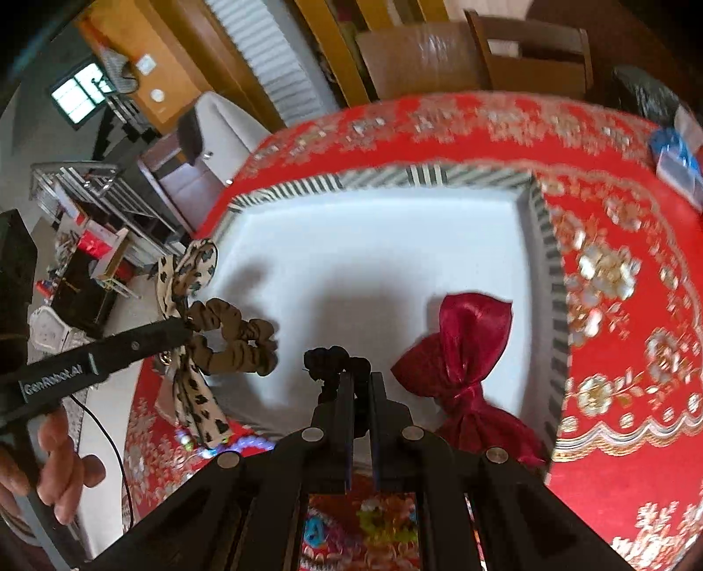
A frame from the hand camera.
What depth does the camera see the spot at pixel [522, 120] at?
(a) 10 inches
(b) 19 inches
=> a
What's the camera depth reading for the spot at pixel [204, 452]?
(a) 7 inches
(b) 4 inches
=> a
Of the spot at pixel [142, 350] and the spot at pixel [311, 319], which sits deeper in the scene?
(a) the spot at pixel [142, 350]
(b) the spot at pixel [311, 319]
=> b
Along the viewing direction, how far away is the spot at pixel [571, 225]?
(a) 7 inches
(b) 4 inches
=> a
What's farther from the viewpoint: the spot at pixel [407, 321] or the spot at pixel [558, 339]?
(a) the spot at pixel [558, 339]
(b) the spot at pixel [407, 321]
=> b
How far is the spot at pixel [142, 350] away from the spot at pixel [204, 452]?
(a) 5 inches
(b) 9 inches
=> a
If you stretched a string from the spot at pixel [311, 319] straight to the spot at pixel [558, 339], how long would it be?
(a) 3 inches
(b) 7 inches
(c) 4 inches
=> b
